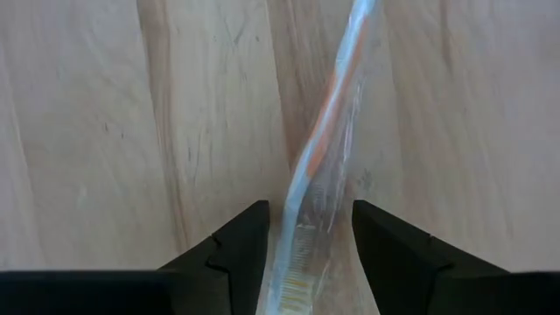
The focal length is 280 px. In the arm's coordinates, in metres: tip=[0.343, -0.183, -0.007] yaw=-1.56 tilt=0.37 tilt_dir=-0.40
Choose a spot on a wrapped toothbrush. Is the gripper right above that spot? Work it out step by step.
Wrapped toothbrush: at (319, 166)
Going straight down, the gripper lands at: (308, 209)
Gap right in the picture ≈ 0.003 m
Gap up in the picture ≈ 0.017 m
Picture right, in the arm's axes = (cos(yaw), sin(yaw)) = (cos(-1.56), sin(-1.56)) = (0.011, -1.000)
Picture up, in the arm's axes = (-sin(yaw), cos(yaw)) = (1.000, 0.011)
Move = gap right × picture right + gap up × picture up = 0.003 × (0.011, -1.000) + 0.017 × (1.000, 0.011) = (0.017, -0.003) m
New position = tip + move = (0.343, -0.183) + (0.017, -0.003) = (0.360, -0.186) m
Length of the move = √(0.017² + (-0.003)²) = 0.017 m
Lined up (within 0.02 m)? 0.017 < 0.02, so yes
